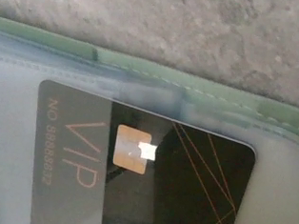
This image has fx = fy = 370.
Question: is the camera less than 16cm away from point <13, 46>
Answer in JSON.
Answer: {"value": true}

